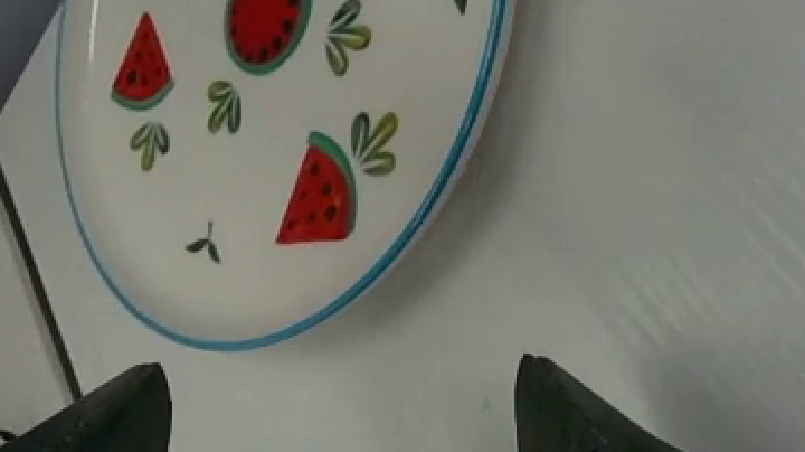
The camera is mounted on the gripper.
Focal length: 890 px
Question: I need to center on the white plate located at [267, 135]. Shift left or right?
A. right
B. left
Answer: B

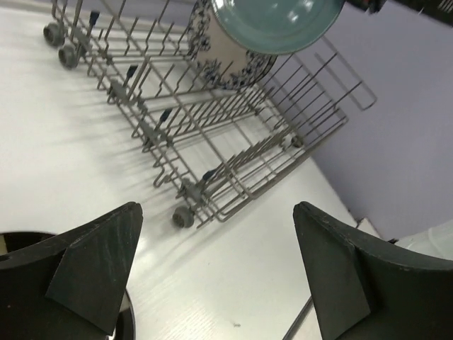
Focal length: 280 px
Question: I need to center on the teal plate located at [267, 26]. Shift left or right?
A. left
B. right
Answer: B

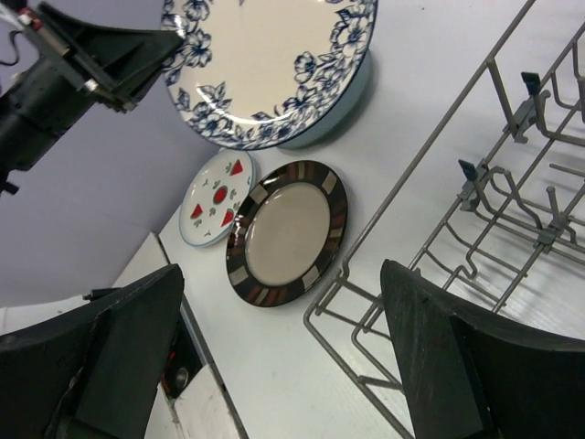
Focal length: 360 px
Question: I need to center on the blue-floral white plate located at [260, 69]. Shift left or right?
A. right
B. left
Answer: B

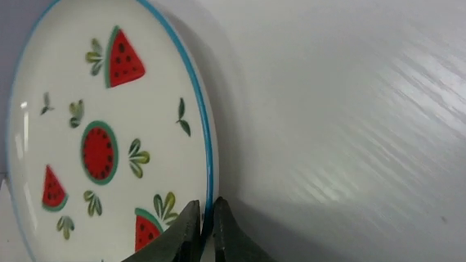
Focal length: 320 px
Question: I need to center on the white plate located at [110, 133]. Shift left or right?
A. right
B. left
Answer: B

